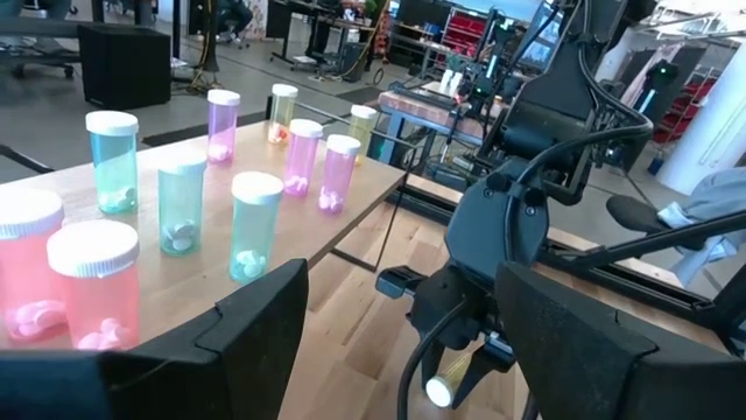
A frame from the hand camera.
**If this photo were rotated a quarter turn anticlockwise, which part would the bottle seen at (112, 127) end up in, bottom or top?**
bottom

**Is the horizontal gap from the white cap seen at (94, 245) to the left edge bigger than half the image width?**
no

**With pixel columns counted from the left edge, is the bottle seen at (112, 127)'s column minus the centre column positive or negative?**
negative

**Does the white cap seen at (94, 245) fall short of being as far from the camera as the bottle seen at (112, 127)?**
yes

